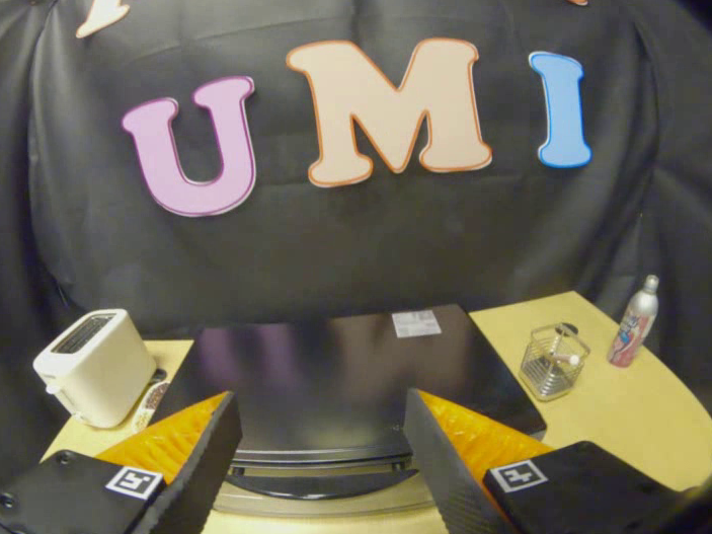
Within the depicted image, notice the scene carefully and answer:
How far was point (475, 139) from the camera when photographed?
54.9 cm

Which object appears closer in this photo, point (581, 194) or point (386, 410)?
point (386, 410)

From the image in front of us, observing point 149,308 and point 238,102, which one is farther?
point 149,308

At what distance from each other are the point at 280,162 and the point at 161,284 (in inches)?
15.69

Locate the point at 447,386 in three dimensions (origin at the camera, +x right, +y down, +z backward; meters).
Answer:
(0.075, 0.109, -0.244)

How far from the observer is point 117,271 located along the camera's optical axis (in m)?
0.618

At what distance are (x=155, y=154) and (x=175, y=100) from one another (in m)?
0.130

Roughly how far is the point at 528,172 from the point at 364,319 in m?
0.501

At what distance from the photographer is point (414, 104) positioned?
51.4 centimetres

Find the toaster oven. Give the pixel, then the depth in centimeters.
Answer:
(338, 359), 29.2 centimeters

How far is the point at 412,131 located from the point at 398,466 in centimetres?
55.6

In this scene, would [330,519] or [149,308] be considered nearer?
[330,519]

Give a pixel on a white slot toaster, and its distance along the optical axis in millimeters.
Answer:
[95, 364], 347 millimeters

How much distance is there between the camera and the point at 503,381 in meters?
0.239

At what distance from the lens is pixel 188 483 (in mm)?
65

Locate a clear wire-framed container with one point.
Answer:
(554, 361)

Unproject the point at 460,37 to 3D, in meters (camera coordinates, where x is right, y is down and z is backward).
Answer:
(0.215, -0.502, -0.465)

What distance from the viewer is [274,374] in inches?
10.83

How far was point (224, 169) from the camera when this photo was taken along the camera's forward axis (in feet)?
1.808

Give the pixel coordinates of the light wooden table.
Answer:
(644, 409)

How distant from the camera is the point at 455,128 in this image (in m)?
0.538
